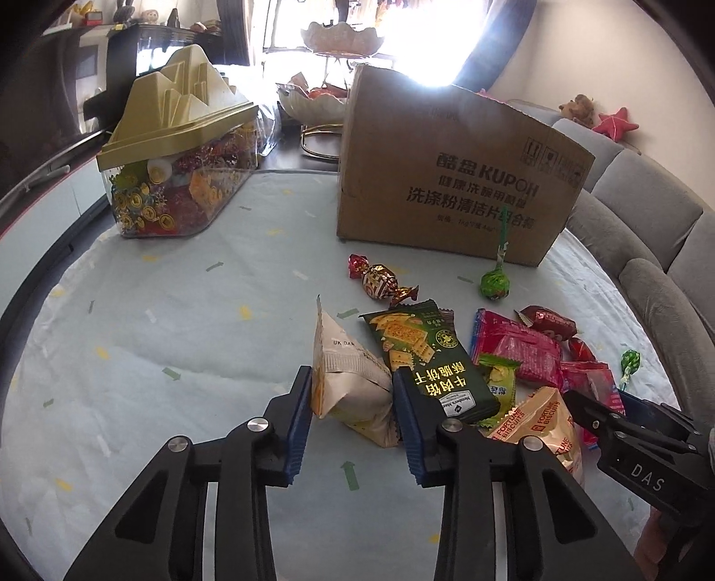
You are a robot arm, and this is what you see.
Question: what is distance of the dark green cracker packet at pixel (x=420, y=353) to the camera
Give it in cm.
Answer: 14.1 centimetres.

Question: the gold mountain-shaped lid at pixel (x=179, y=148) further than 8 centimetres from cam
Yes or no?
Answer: Yes.

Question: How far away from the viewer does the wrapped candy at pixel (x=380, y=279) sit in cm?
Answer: 18.2 centimetres.

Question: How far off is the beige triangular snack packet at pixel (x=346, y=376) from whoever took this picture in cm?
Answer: 9.8 centimetres.

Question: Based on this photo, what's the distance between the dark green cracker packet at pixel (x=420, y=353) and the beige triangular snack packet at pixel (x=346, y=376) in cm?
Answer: 5.7 centimetres.

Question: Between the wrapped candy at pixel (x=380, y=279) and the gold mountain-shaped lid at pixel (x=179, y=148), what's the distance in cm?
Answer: 18.8 centimetres.

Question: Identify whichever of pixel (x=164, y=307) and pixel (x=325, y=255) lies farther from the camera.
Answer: Pixel (x=325, y=255).

